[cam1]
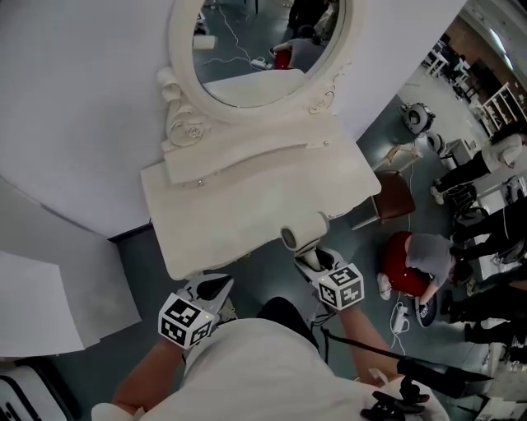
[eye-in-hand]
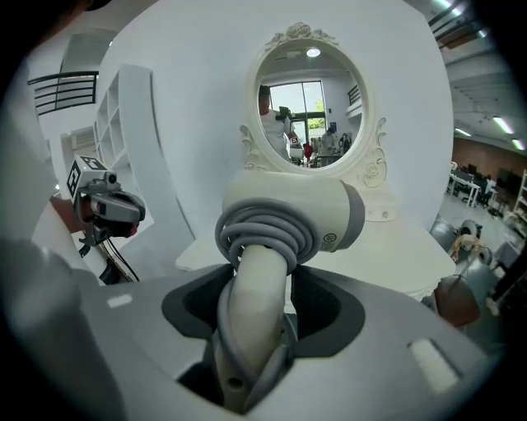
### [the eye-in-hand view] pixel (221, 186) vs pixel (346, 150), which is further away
pixel (221, 186)

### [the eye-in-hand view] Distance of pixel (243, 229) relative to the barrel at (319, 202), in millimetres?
57

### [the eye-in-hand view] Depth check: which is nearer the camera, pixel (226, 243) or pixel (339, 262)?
pixel (226, 243)

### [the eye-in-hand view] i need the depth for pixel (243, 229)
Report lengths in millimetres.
81

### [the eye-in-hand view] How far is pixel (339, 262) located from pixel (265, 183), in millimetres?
362

